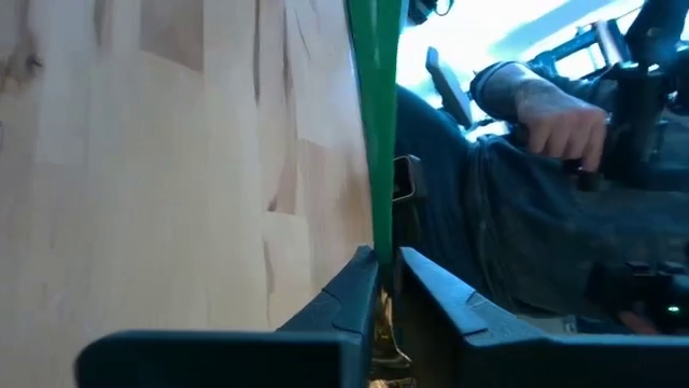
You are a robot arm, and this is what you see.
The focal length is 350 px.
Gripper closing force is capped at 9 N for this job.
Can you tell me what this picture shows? A dark two-jaw gripper is at a long green strip beside a pale wooden surface, with a seated person in dark clothing on the right.
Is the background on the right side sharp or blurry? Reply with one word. Blurry
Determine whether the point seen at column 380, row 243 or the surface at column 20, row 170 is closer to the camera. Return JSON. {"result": "point seen at column 380, row 243"}
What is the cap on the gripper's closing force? The closing force is capped at 9 N.
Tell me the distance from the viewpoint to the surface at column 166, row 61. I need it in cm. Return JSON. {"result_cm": 23.7}
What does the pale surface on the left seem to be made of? Light-coloured wood
